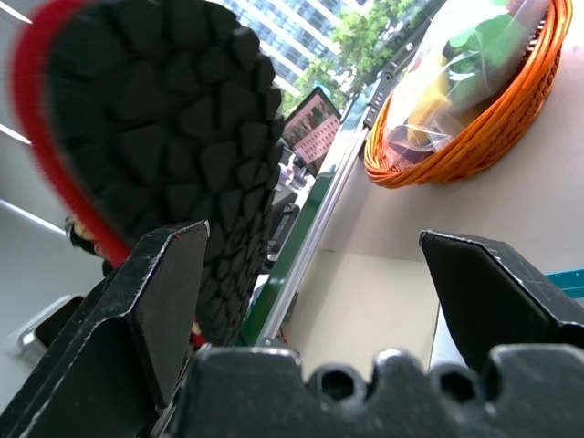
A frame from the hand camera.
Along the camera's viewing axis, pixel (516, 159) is 0.363 m out.
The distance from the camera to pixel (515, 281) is 0.067 m.
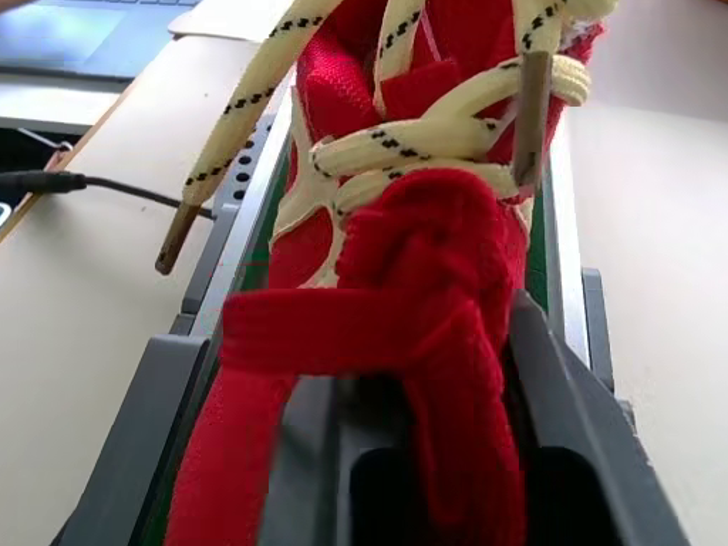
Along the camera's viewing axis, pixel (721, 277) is 0.214 m out.
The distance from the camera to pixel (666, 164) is 0.258 m.
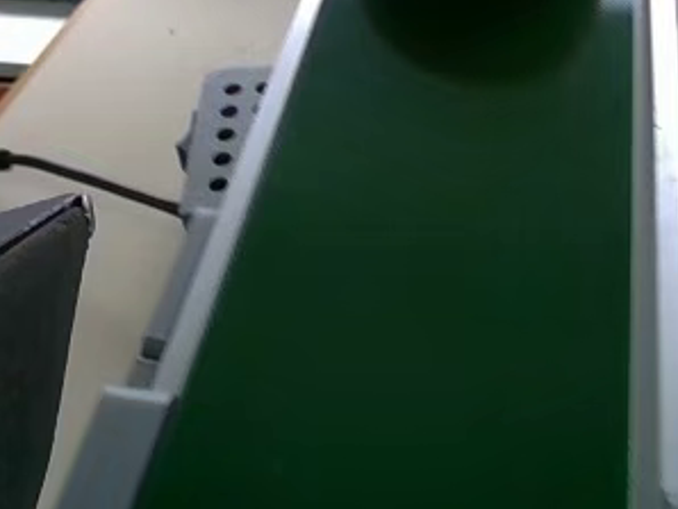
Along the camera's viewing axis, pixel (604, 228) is 0.163 m out.
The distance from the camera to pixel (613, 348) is 0.148 m.
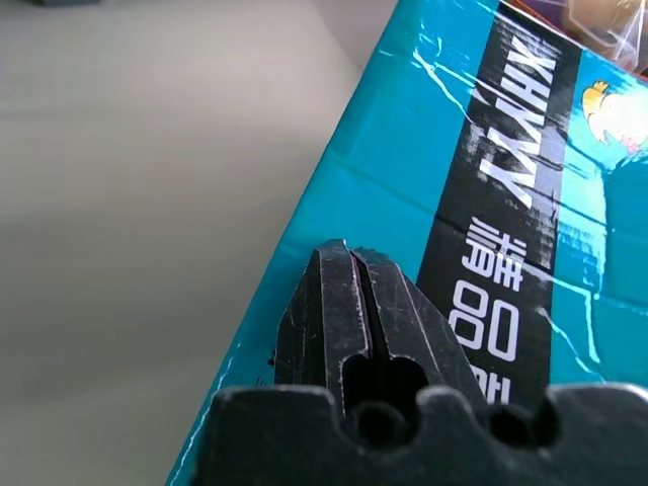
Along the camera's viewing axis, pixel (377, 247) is 0.118 m out.
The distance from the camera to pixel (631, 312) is 0.130 m.
